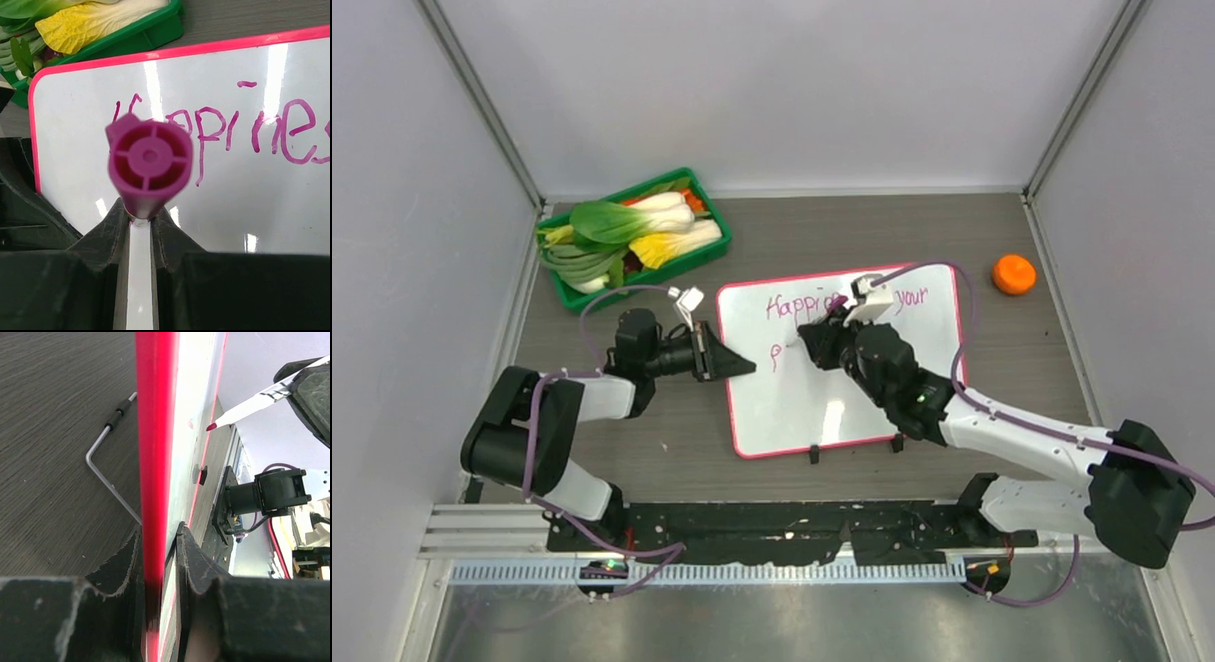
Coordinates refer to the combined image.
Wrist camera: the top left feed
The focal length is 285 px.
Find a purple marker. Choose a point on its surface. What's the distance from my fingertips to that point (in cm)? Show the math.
Where the fingertips would meet: pixel (140, 207), depth ≈ 14.9 cm
Purple marker: pixel (149, 155), depth ≈ 5.1 cm
Forward = object depth − fingertip depth = 5.1 − 14.9 = -9.8 cm
Right of the fingertips ≈ 0.3 cm
Down from the fingertips ≈ -2.1 cm
Distance = √(forward² + right² + down²) = √((-9.8)² + 0.3² + (-2.1)²) = 10.0 cm
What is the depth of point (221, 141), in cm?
17.0
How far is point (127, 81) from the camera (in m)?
0.196
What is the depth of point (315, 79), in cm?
14.0
